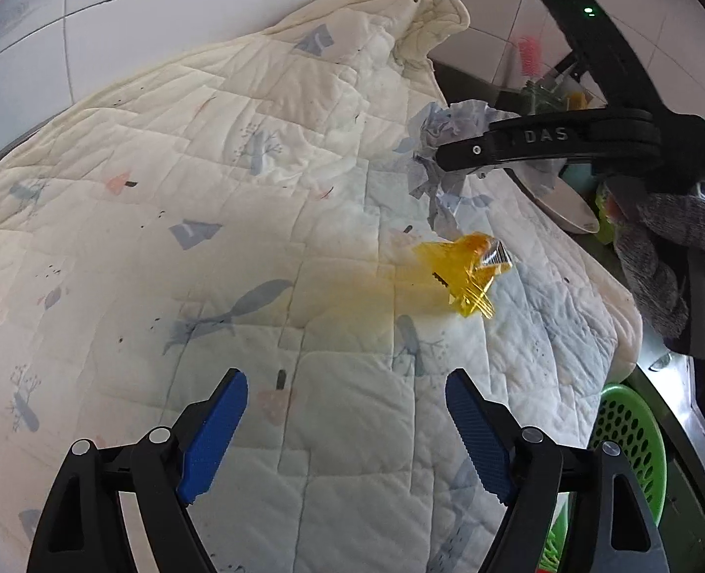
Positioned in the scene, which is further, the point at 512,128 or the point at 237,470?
the point at 237,470

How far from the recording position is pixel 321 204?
28.1 cm

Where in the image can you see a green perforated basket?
(632,443)

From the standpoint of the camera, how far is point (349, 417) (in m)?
0.168

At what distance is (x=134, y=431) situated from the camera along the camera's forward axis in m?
0.130

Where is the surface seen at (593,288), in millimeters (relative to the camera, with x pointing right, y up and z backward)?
(302, -1, -294)

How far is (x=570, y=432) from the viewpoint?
0.179 metres

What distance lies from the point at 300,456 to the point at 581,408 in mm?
234

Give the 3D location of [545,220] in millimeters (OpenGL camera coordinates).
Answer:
(258, 90, -343)

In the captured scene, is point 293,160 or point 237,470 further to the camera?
point 293,160

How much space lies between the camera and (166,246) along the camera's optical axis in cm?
21.6

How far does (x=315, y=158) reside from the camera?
31.0cm

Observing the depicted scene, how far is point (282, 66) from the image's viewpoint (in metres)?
0.261

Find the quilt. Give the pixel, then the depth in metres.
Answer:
(197,220), 0.240 metres

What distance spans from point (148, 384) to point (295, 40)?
0.359m

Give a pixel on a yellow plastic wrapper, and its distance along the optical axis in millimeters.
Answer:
[466,275], 188 millimeters

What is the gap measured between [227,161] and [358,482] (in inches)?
11.80

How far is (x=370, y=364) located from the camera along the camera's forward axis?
7.56 inches

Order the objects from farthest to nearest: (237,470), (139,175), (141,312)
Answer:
(139,175), (141,312), (237,470)

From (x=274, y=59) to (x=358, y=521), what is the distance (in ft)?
1.344
